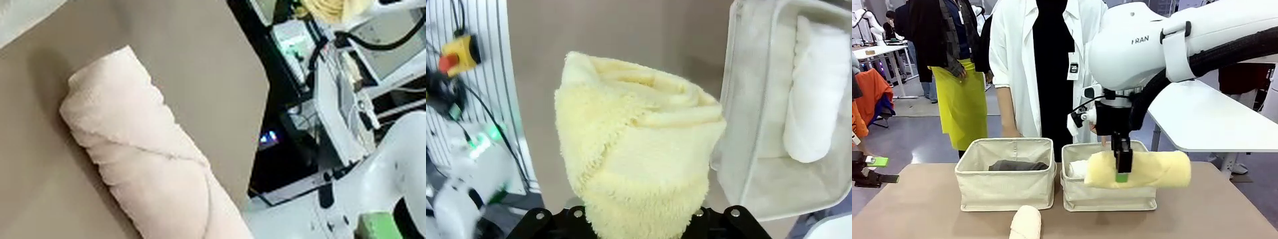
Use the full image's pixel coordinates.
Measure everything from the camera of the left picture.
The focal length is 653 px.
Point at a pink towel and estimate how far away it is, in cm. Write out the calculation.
Pixel: (150, 171)
Opposite edges: (119, 205), (200, 151)
Span in the image = sqrt((200 - 119)^2 + (205 - 151)^2) = 97 px
Actual span ≈ 7.5 cm
Distance = focal length * actual span / span in the image = 653 * 7.5 / 97 = 50.5 cm
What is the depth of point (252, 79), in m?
1.06
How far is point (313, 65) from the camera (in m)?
2.24
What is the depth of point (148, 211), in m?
0.49
